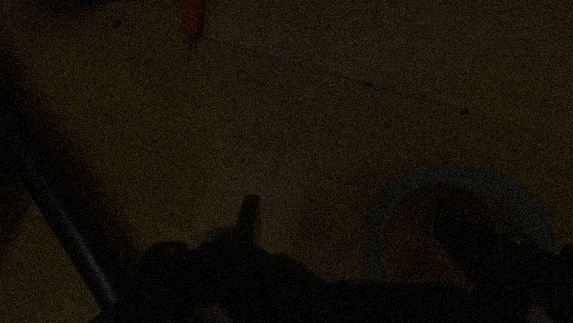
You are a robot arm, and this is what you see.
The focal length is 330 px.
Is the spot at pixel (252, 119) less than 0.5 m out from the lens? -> yes
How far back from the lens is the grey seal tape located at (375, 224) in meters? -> The camera depth at the grey seal tape located at (375, 224) is 0.188 m.
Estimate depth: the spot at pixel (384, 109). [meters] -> Along the camera's viewing axis, the spot at pixel (384, 109) is 0.239 m out.
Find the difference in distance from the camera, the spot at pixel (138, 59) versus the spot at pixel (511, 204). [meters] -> Relative to the spot at pixel (511, 204), the spot at pixel (138, 59) is further back by 0.098 m.
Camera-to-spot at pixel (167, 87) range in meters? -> The depth of the spot at pixel (167, 87) is 0.272 m.
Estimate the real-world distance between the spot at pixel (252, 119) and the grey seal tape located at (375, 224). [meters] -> The grey seal tape located at (375, 224) lies at a distance from the spot at pixel (252, 119) of about 0.125 m.
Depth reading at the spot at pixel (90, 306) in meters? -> The distance between the camera and the spot at pixel (90, 306) comes out to 0.272 m.
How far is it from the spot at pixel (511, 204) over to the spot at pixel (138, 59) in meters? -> The actual distance between the spot at pixel (511, 204) and the spot at pixel (138, 59) is close to 0.291 m.
